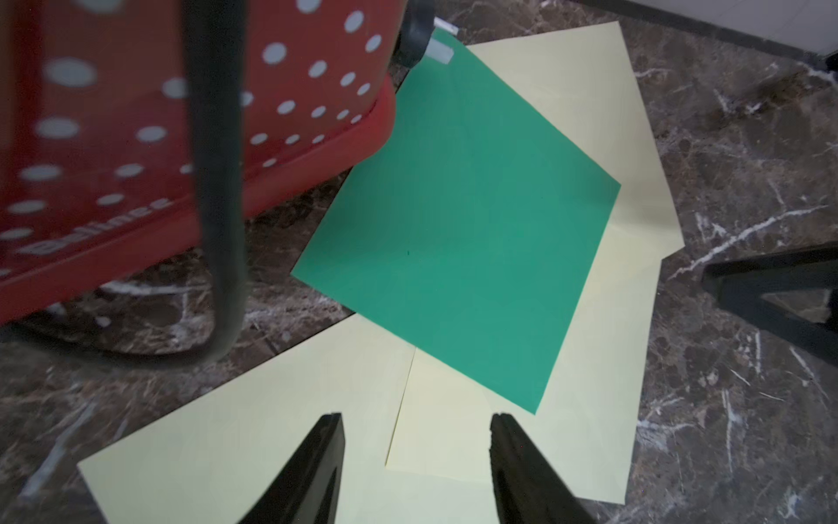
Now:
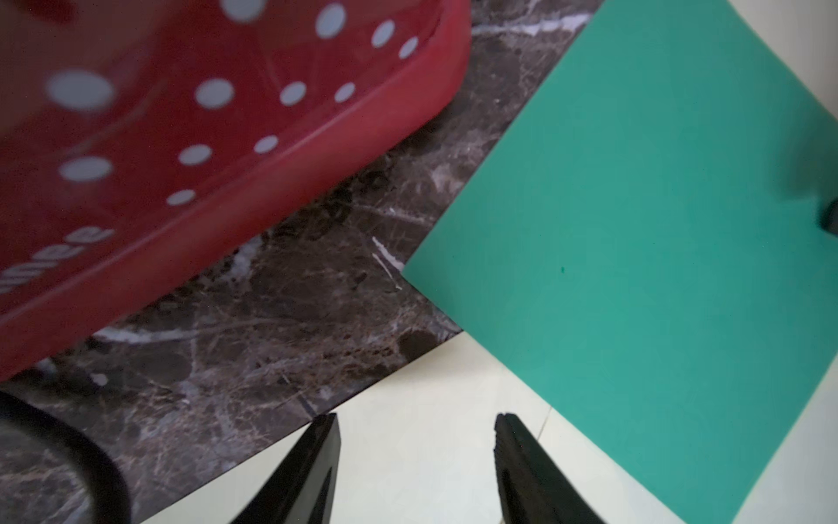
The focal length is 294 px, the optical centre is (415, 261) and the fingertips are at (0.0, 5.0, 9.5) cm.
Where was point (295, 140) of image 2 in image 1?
[284, 162]
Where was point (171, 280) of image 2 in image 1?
[183, 244]
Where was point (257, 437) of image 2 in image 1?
[231, 369]
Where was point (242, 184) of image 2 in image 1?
[249, 185]
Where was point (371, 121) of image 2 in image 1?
[330, 155]
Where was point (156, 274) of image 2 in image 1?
[179, 238]
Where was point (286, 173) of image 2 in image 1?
[276, 181]
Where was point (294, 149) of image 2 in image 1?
[283, 167]
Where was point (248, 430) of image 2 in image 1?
[224, 363]
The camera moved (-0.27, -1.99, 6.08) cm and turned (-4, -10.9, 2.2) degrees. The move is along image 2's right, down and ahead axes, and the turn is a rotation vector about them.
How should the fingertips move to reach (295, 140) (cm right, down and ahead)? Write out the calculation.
Same point in image 1: (284, 162)
Lens distortion: small
Without the rotation = (284, 162) rotated by (4, 10.9, -2.2) degrees = (340, 150)
Disparity in x = 340 - 295 = 45 px
Pixels from centre = 340 - 415 = -75 px
Depth = (focal length * move right - pixels from centre * move ahead) / disparity = (294 * (-0.27) - (-75) * 6.08) / 45 = (-79.38 - (-456)) / 45 = 376.62 / 45 = 8.4 cm
Right of the camera: about -3.4 cm
Down from the camera: about -3.2 cm
From the fingertips = (right, down, depth) - fingertips = (-3.4, -3.2, 8.4) - (0.0, 5.0, 9.5) = (-3.4, -8.2, -1.1) cm
Is that point where the fingertips would close? no
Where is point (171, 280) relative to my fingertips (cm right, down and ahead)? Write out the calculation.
Same point in image 1: (183, 244)
Lens distortion: small
Without the rotation = (183, 244) rotated by (4, 10.9, -2.2) degrees = (261, 233)
Disparity in x = 261 - 171 = 90 px
Pixels from centre = 261 - 415 = -154 px
Depth = (focal length * move right - pixels from centre * move ahead) / disparity = (294 * (-0.27) - (-154) * 6.08) / 90 = (-79.38 - (-936.32)) / 90 = 856.94 / 90 = 9.5 cm
Right of the camera = (x - centre x) * depth / focal length = (171 - 415) * 9.5 / 294 = -7.9 cm
Down from the camera = (y - centre y) * depth / focal length = (280 - 261) * 9.5 / 294 = 0.6 cm
From the fingertips = (right, down, depth) - fingertips = (-7.9, 0.6, 9.5) - (0.0, 5.0, 9.5) = (-7.9, -4.4, 0.0) cm
Is that point where the fingertips would close? no
